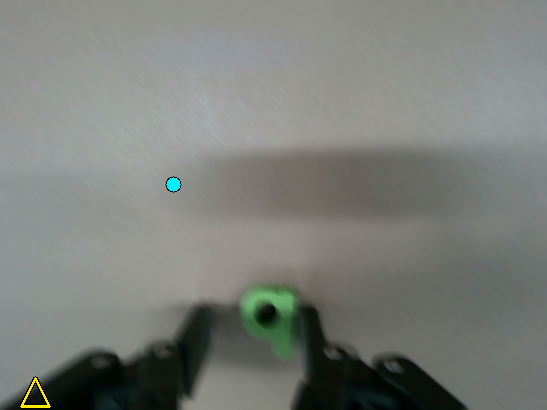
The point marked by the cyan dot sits 5.9 inches from the camera.
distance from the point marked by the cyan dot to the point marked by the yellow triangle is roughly 3.4 inches
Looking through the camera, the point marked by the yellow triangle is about 3.7 inches away.
